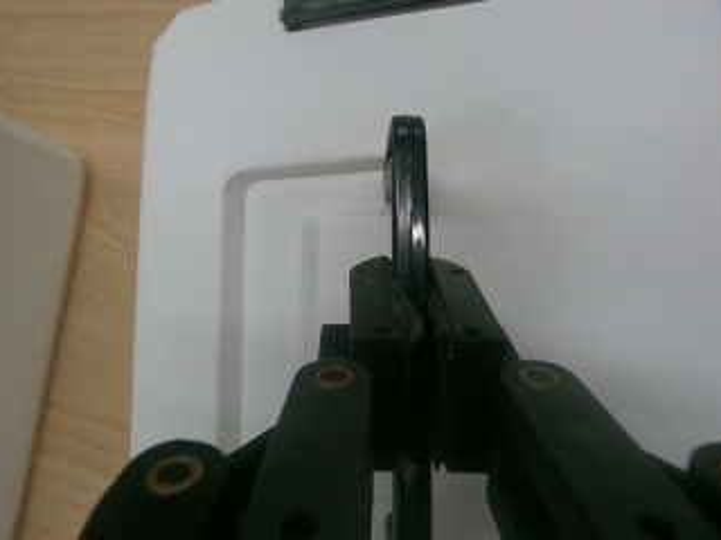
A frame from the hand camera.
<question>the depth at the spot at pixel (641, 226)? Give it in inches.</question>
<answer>That's 5.8 in.</answer>
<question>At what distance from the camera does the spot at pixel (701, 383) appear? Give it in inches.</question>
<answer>The depth is 5.2 in.</answer>
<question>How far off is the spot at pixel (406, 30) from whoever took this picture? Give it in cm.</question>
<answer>It's about 18.1 cm away.</answer>
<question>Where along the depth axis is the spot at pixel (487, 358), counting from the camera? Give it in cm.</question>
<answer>Around 7.7 cm.</answer>
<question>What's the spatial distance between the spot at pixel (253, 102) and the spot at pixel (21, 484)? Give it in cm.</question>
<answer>Somewhere around 20.1 cm.</answer>
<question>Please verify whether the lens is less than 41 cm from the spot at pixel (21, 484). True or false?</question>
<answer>True.</answer>
